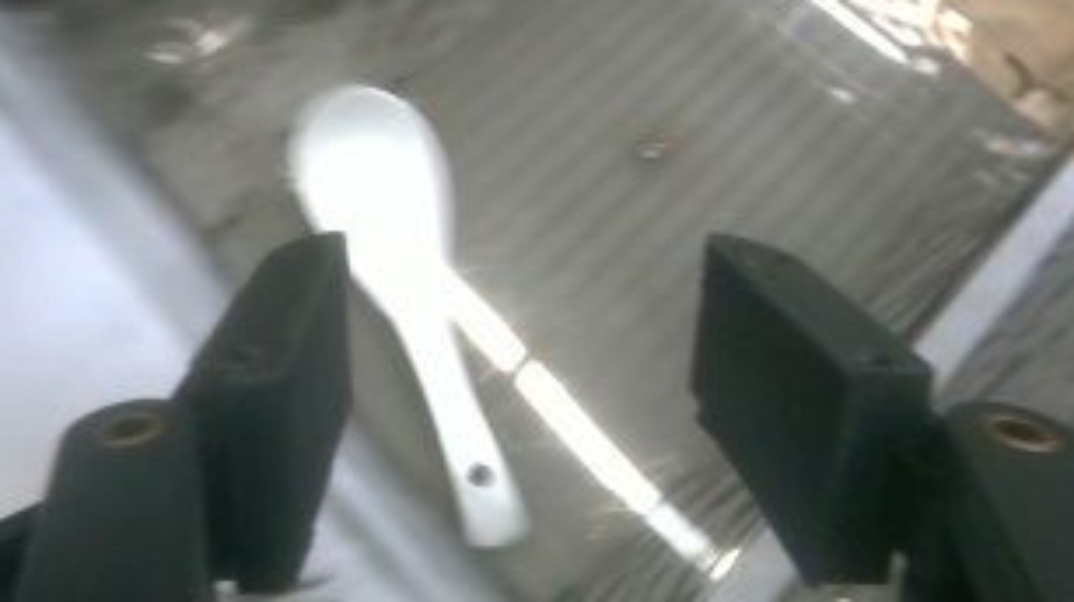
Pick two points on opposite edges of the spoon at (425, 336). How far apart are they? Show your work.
Real size ≈ 14.0 cm
Opposite edges: (343, 89), (494, 544)
Apparent size = √((494 - 343)² + (544 - 89)²) = 479 px
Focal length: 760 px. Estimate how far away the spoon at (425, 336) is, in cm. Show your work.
Depth = focal length · real size / apparent size = 760 · 14.0 / 479 = 22.2 cm
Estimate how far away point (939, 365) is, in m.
0.23
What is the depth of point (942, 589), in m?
0.06
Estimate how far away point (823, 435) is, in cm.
7.2
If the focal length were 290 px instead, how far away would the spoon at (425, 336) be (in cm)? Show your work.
Depth = focal length · real size / apparent size = 290 · 14.0 / 479 = 8.5 cm
